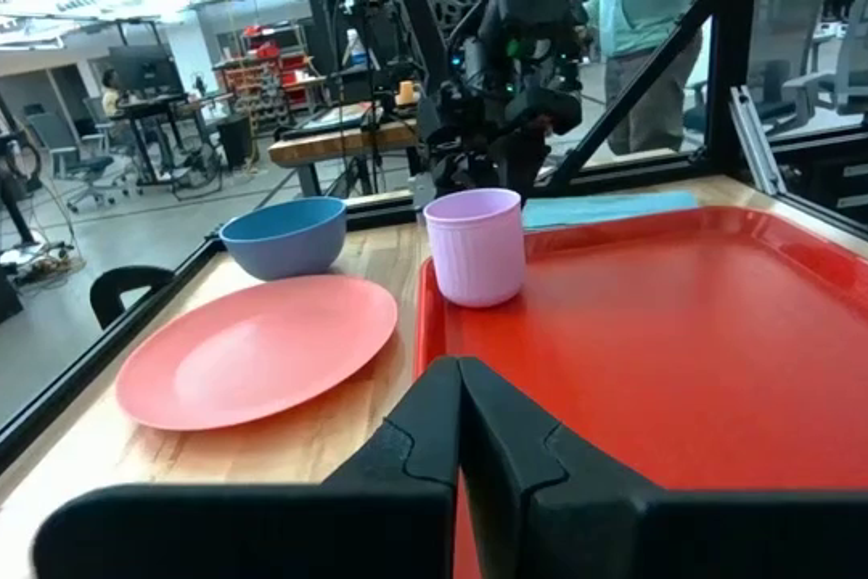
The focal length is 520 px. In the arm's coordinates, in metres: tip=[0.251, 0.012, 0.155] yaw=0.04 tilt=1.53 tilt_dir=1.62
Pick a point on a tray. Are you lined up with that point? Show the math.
Tray: at (706, 336)
Spot straight below the gripper: below the picture
Error right in the picture ≈ 0.184 m
Error up in the picture ≈ 0.258 m
Picture right, in the arm's axes = (cos(yaw), sin(yaw)) = (cos(0.04), sin(0.04)) = (0.999, 0.040)
Picture up, in the arm's axes = (-sin(yaw), cos(yaw)) = (-0.040, 0.999)
Move = error right × picture right + error up × picture up = 0.184 × (0.999, 0.040) + 0.258 × (-0.040, 0.999) = (0.173, 0.265) m
Target = tip + move = (0.251, 0.012) + (0.173, 0.265) = (0.424, 0.277) m
Distance to move = √(0.173² + 0.265²) = 0.316 m
Lined up (within 0.02 m)? 0.316 ≥ 0.02, so no
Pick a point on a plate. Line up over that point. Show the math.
Plate: at (270, 344)
Spot straight below the gripper: below the picture
Error right in the picture ≈ -0.180 m
Error up in the picture ≈ 0.352 m
Picture right, in the arm's axes = (cos(yaw), sin(yaw)) = (cos(0.04), sin(0.04)) = (0.999, 0.040)
Picture up, in the arm's axes = (-sin(yaw), cos(yaw)) = (-0.040, 0.999)
Move = error right × picture right + error up × picture up = -0.180 × (0.999, 0.040) + 0.352 × (-0.040, 0.999) = (-0.194, 0.344) m
Target = tip + move = (0.251, 0.012) + (-0.194, 0.344) = (0.057, 0.356) m
Distance to move = √((-0.194)² + 0.344²) = 0.395 m
Lined up to begin with (within 0.02 m)? 0.395 ≥ 0.02, so no
